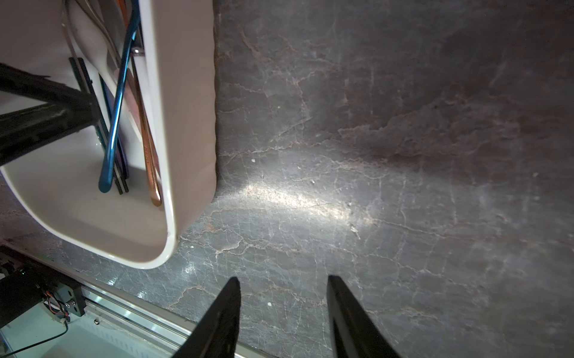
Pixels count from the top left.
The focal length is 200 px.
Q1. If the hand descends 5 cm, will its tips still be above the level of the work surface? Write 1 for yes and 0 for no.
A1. 1

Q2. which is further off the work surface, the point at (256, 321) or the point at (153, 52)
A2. point at (153, 52)

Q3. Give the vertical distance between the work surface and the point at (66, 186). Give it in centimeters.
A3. 3.8

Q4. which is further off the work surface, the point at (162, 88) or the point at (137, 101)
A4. point at (162, 88)

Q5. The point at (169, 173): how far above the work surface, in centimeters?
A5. 6.6

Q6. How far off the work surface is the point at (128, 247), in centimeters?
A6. 5.8

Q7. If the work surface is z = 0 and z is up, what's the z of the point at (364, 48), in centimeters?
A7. 0.0

